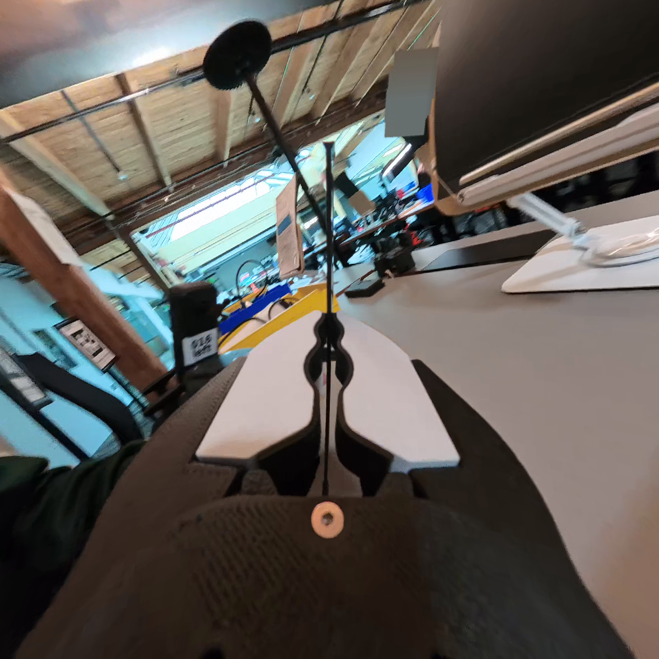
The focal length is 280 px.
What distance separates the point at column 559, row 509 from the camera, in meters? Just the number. 0.149
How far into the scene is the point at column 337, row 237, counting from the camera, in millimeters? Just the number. 4536
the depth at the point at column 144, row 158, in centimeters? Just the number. 450.5
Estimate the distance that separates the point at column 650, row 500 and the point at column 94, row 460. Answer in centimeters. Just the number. 48.8
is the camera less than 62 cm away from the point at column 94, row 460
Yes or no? Yes.
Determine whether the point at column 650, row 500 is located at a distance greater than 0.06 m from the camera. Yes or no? Yes.
